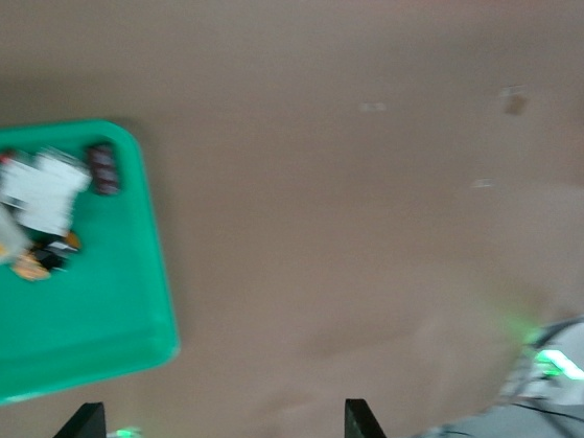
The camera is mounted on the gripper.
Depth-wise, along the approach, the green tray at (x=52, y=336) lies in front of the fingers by 13.7 inches.
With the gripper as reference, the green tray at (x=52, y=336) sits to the left.
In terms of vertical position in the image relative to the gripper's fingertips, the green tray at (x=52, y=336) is further up.
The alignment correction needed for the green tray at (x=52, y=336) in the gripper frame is 9.8 inches left and 2.9 inches down.
